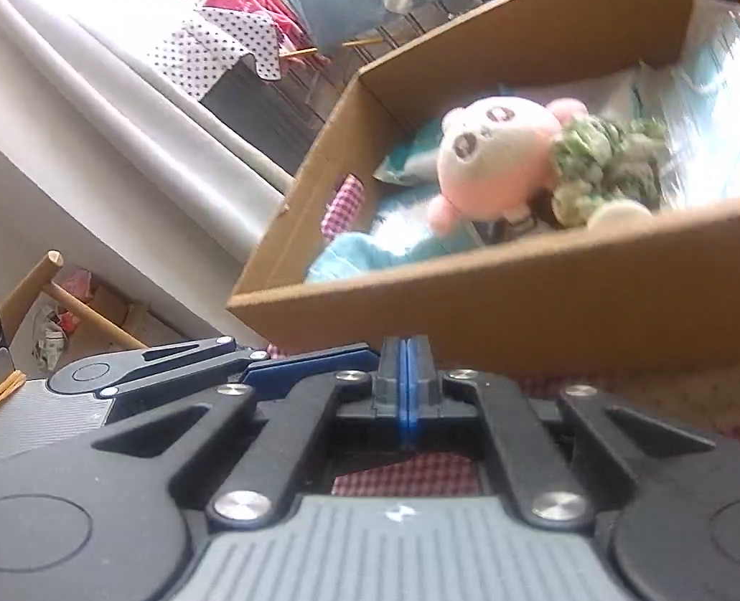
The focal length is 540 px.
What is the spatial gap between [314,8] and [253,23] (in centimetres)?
45.0

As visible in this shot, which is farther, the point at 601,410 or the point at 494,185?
the point at 494,185

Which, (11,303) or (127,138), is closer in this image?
(11,303)

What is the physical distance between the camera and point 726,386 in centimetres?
24.8

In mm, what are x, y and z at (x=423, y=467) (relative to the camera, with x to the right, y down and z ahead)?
(36, 117, 359)

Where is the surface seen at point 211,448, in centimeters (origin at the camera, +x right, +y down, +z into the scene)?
(-2.6, 2.5, 8.3)

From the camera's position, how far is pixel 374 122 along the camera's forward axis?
53.0 centimetres

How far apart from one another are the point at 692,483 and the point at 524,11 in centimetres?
44.7

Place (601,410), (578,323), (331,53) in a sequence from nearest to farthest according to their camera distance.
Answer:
(601,410), (578,323), (331,53)

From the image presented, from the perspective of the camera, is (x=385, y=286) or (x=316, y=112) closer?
(x=385, y=286)

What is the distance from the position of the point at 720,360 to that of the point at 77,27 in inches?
59.36

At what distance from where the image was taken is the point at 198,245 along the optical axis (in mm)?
1425

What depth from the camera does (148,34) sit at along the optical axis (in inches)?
58.19

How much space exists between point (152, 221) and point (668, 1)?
1.30 m

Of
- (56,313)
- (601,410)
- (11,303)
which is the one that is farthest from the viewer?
(56,313)

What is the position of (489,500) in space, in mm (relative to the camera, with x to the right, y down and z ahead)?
(15, 27, 67)

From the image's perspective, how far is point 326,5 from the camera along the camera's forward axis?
6.386ft

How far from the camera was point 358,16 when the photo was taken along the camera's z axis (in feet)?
6.39

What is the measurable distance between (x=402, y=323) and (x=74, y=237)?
129.0 cm

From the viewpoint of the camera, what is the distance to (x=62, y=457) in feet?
0.23

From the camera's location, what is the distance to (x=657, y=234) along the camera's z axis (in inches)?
7.58

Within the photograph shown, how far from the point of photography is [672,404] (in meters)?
0.27

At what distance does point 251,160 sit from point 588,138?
1267 mm
